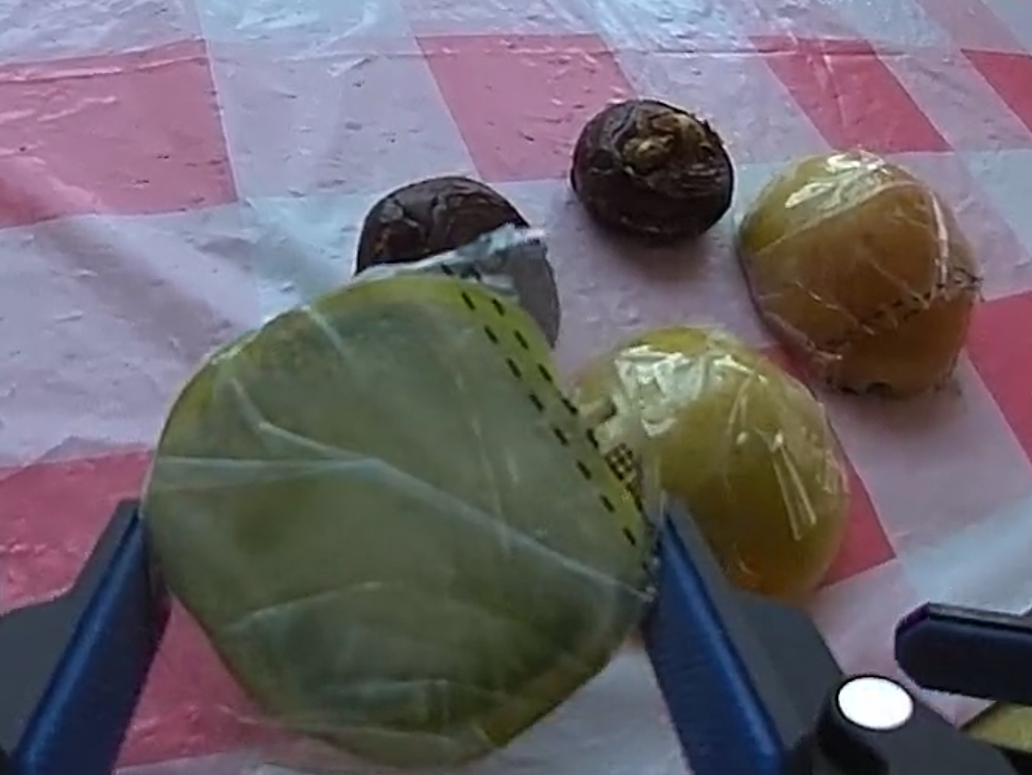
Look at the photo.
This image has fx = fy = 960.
Prompt: In standard pixel coordinates, does the paler green fruit near (395,532) have a larger x-coordinate than the dark wrinkled fruit near (654,175)?
Response: No

Prompt: To keep a tool well away from the yellow-green fruit near (732,440), on which side of the paler green fruit near (395,532) should it wait, right or left in the image?
Response: Left

Prompt: If one sentence says the yellow-green fruit near (732,440) is not left of centre and another says the yellow-green fruit near (732,440) is not right of centre, which sentence is wrong, the second or the first?
Response: The second

Prompt: If the photo were a map with north at the top, would the dark wrinkled fruit near (654,175) be south of the yellow-green fruit near (732,440)?
Response: No

